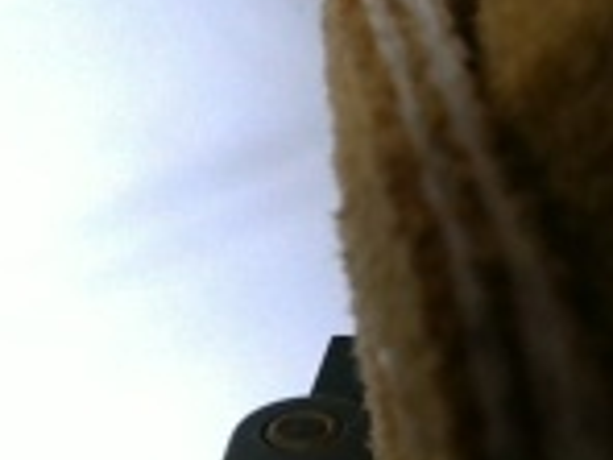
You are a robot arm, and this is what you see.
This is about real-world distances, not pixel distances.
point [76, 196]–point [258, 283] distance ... 4 centimetres
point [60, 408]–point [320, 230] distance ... 7 centimetres
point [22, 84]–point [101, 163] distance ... 2 centimetres
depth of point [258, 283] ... 19 centimetres
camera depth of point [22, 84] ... 19 centimetres
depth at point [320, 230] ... 18 centimetres
